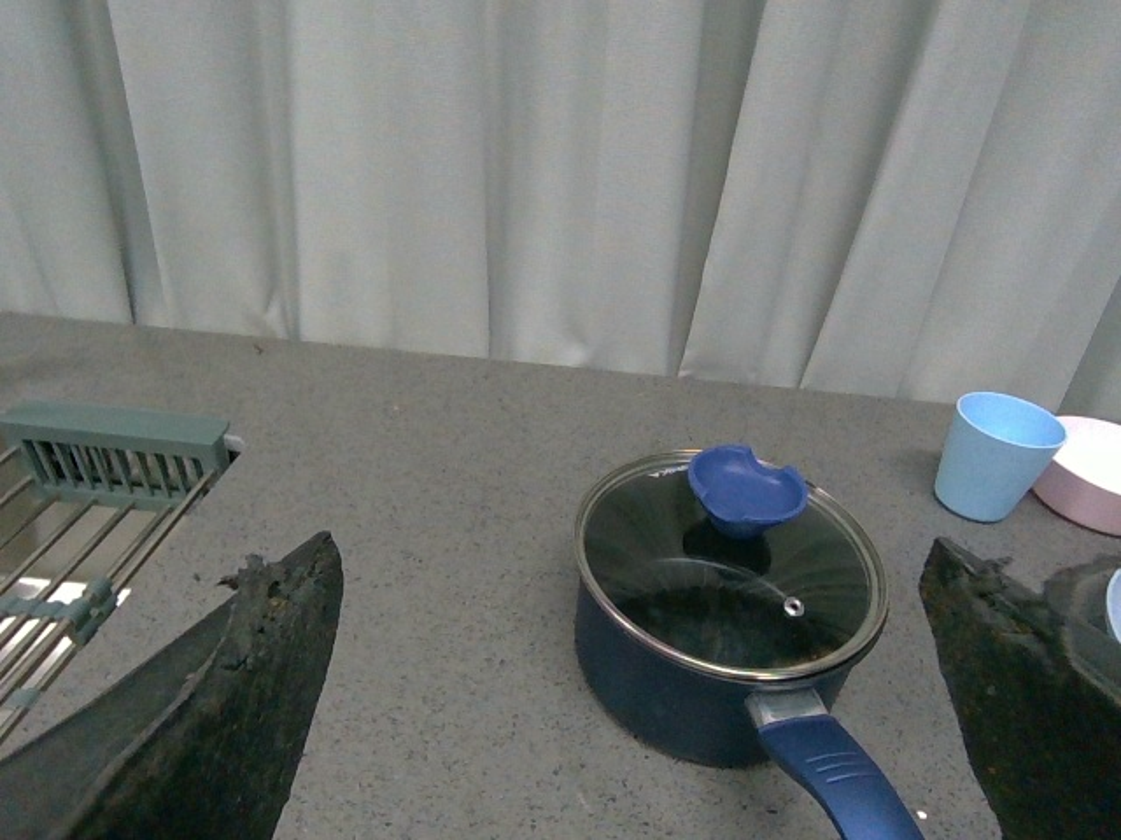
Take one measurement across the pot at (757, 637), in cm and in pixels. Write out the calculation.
Physical size ≈ 15.4 cm
Edge pixels: (585, 674), (878, 634)
Size in the image = sqrt((878 - 585)^2 + (674 - 634)^2) = 296 px
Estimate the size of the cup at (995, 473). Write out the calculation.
Physical size ≈ 10.4 cm
Edge pixels: (981, 520), (1018, 398)
Size in the image = sqrt((1018 - 981)^2 + (520 - 398)^2) = 127 px
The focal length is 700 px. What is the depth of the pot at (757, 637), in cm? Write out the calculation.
Depth = focal length * physical size / size in the image = 700 * 15.4 / 296 = 36.4 cm
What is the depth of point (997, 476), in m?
0.529
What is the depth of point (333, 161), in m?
0.632
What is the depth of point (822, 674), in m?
0.321
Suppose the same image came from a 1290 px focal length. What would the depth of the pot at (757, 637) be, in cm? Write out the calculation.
Depth = focal length * physical size / size in the image = 1290 * 15.4 / 296 = 67.1 cm
